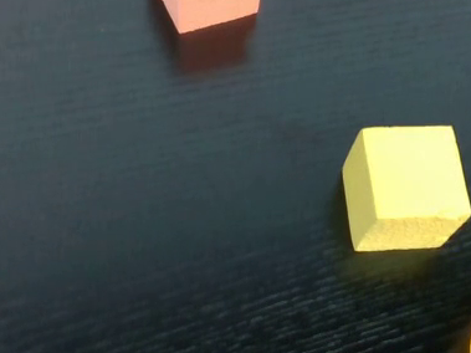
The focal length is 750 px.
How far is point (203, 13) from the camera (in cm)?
31.8
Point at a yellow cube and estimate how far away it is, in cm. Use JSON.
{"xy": [408, 199], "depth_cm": 26.7}
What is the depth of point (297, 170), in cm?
30.7
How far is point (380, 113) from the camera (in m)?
0.328
